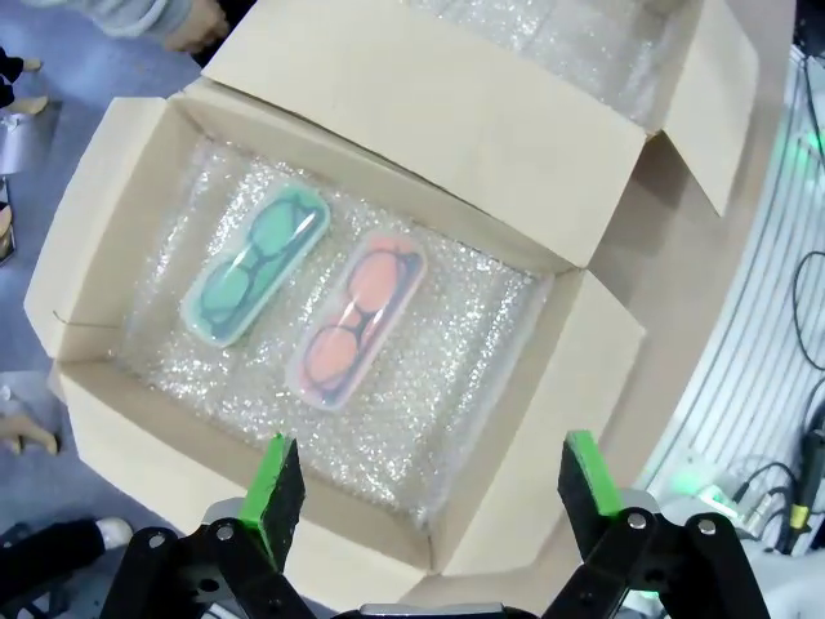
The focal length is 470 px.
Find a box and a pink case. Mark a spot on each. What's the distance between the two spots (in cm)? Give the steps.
Box: at (353, 555), depth ≈ 33.0 cm
Pink case: at (384, 271), depth ≈ 41.7 cm
Offset in the image plane ≈ 22.7 cm
Depth offset = 41.7 - 33.0 = 8.7 cm
Distance = sqrt(offset in the image plane^2 + depth offset^2) = sqrt(22.7^2 + 8.7^2) = 24.3 cm
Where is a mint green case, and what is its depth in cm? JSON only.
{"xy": [236, 284], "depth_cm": 40.7}
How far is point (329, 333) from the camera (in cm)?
41.5
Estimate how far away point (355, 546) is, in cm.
32.8
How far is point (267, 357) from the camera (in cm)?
41.3
